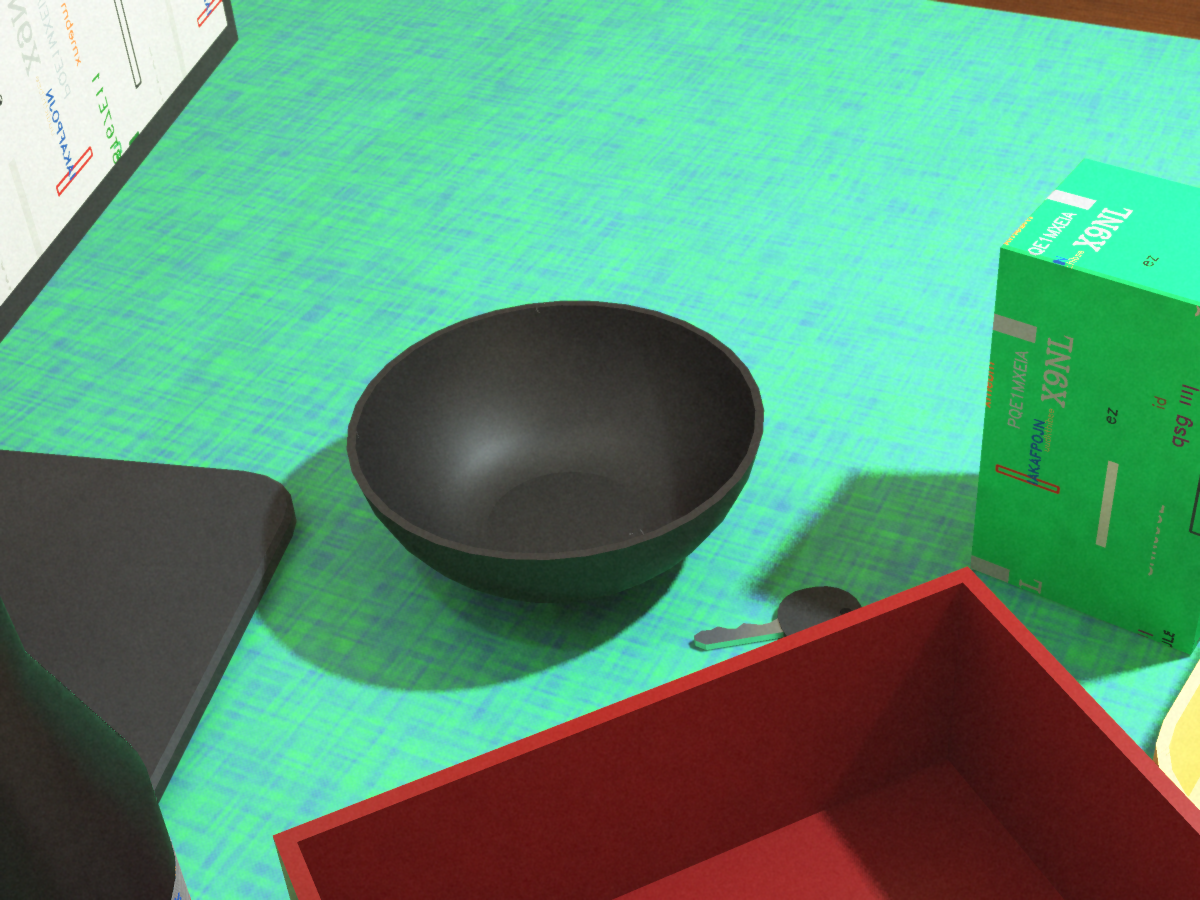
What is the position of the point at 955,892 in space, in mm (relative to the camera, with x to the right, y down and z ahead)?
(99, 123, 493)

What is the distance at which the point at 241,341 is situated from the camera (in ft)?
2.391

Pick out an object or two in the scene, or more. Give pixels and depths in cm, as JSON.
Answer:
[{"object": "bowl", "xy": [557, 447], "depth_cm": 65.1}]

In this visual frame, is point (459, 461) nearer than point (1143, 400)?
No

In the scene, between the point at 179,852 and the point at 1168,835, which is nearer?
the point at 1168,835

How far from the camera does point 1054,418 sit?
0.540 meters

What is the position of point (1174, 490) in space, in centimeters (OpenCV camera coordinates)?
(17.1, 1.2, 52.8)

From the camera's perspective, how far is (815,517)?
2.042 ft

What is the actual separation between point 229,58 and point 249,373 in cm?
28.8

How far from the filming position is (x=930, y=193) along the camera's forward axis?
0.785 m

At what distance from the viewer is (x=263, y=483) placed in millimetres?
640

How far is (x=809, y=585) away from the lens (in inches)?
23.46

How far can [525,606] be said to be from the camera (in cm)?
59.7

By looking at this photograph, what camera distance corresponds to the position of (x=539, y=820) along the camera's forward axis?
46.5 centimetres

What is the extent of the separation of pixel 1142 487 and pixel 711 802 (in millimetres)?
164

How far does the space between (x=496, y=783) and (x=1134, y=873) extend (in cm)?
16.3

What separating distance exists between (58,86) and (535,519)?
0.220 m

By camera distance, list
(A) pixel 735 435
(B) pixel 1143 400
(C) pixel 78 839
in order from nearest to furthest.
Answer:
(C) pixel 78 839 → (B) pixel 1143 400 → (A) pixel 735 435
